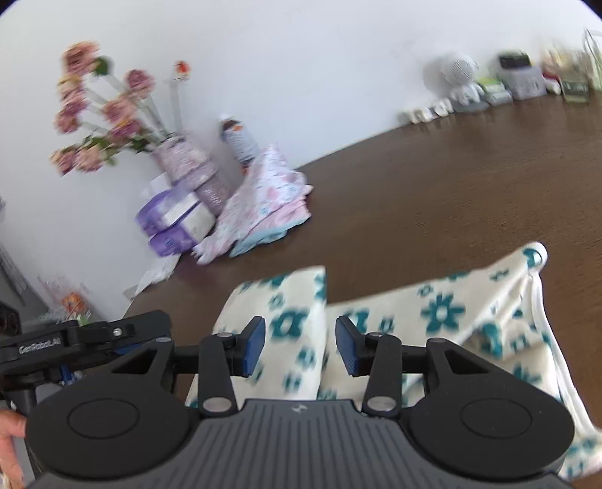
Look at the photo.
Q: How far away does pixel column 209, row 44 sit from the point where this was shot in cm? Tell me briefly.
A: It's roughly 50.8 cm from the lens.
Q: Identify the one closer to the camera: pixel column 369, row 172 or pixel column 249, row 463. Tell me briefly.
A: It's pixel column 249, row 463.
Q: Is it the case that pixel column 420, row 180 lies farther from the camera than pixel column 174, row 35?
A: No.
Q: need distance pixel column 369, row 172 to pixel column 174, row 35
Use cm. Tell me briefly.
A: Estimated: 59.9 cm.
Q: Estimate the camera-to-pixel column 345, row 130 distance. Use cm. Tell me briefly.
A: That's 60.9 cm.
